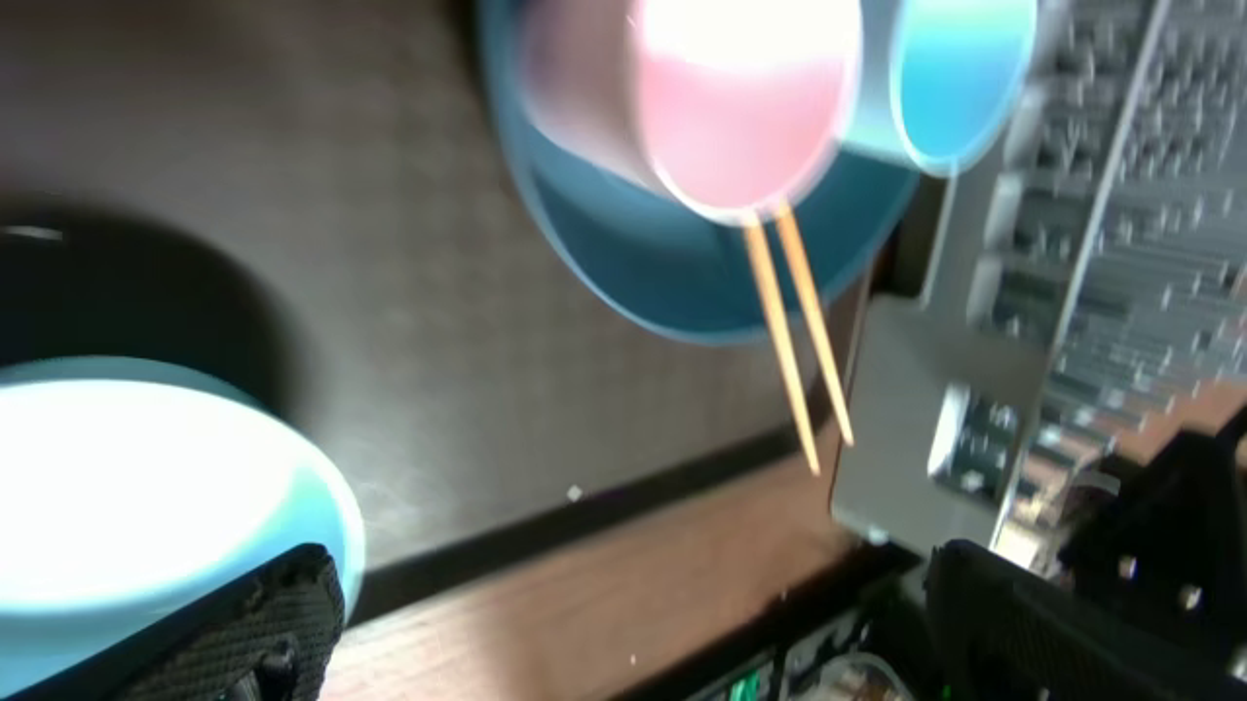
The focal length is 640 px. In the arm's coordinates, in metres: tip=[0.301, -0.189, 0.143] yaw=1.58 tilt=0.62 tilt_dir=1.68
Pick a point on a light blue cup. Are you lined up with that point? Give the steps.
Light blue cup: pixel (166, 487)
Spot straight below the gripper: (364, 307)
Offset right in the image ≈ -0.064 m
Offset up in the image ≈ -0.040 m
Image right, in the arm's axes = (cos(yaw), sin(yaw)) = (cos(1.58), sin(1.58)) = (-0.009, 1.000)
Image up, in the arm's axes = (-sin(yaw), cos(yaw)) = (-1.000, -0.009)
Move = offset right × image right + offset up × image up = -0.064 × (-0.009, 1.000) + (-0.040) × (-1.000, -0.009) = (0.041, -0.064) m
Goal = tip + move = (0.301, -0.189) + (0.041, -0.064) = (0.342, -0.253) m
Distance to move = √(0.041² + (-0.064)²) = 0.076 m
Lined up (within 0.02 m)? 0.076 ≥ 0.02, so no
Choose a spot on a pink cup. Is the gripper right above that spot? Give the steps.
Pink cup: pixel (690, 90)
Spot straight below the gripper: (364, 307)
Offset right in the image ≈ 0.105 m
Offset up in the image ≈ 0.067 m
Image right, in the arm's axes = (cos(yaw), sin(yaw)) = (cos(1.58), sin(1.58)) = (-0.009, 1.000)
Image up, in the arm's axes = (-sin(yaw), cos(yaw)) = (-1.000, -0.009)
Move = offset right × image right + offset up × image up = 0.105 × (-0.009, 1.000) + 0.067 × (-1.000, -0.009) = (-0.068, 0.104) m
Goal = tip + move = (0.301, -0.189) + (-0.068, 0.104) = (0.233, -0.085) m
Distance to move = √((-0.068)² + 0.104²) = 0.124 m
Lined up (within 0.02 m)? 0.124 ≥ 0.02, so no
